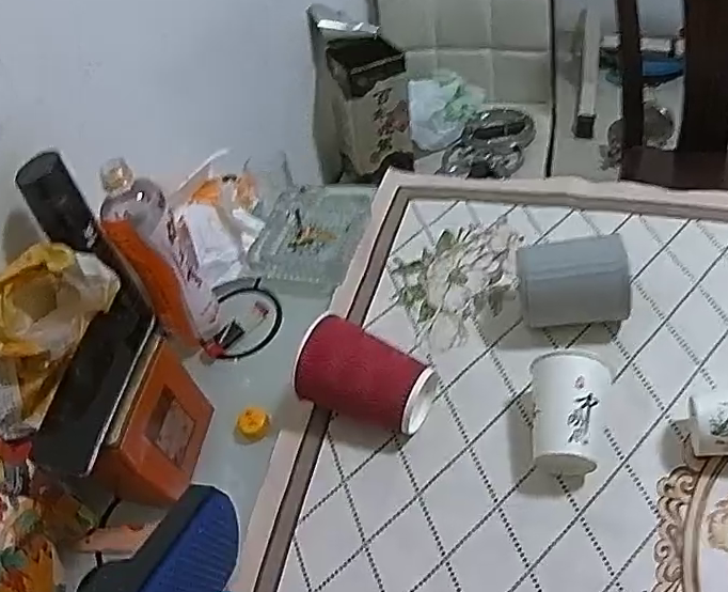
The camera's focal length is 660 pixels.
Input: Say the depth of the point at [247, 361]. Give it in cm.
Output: About 69.5 cm from the camera.
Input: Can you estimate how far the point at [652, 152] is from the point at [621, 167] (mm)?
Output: I get 105 mm.
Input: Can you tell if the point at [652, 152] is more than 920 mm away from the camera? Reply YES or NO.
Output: YES
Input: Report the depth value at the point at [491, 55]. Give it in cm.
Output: The camera is 140.3 cm from the point at [491, 55].
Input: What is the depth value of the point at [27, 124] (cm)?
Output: It's roughly 59.8 cm from the lens.
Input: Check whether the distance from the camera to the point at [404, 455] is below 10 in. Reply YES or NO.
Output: NO
